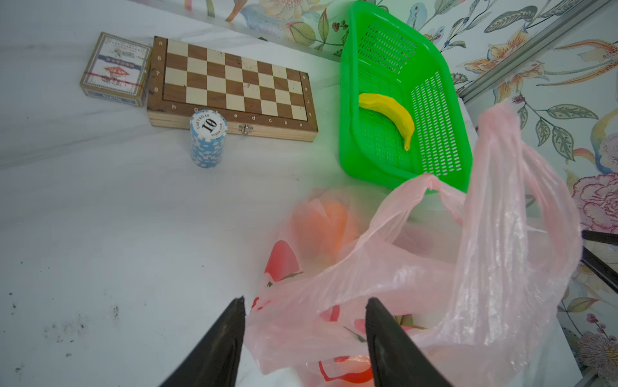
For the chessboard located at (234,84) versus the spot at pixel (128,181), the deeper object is the chessboard located at (234,84).
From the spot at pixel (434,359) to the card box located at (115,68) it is 17.5 inches.
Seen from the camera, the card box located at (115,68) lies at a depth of 10.9 inches.
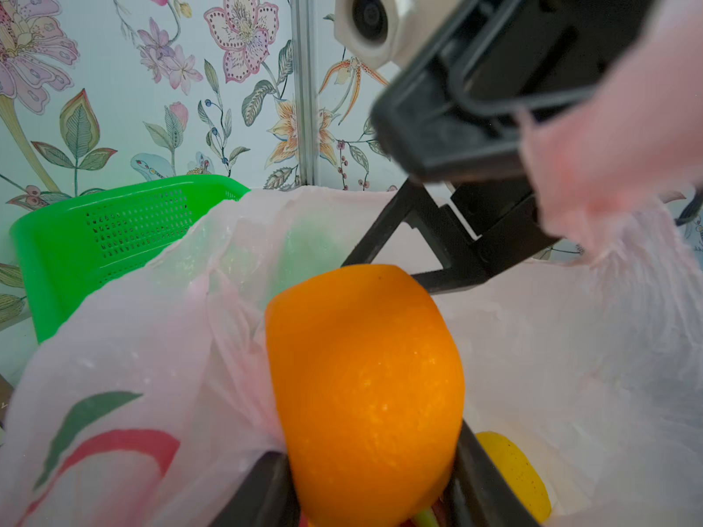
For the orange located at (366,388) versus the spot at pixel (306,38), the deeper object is the spot at pixel (306,38).
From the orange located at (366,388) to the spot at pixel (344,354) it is 0.4 inches.
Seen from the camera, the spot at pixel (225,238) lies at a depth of 6.7 inches.
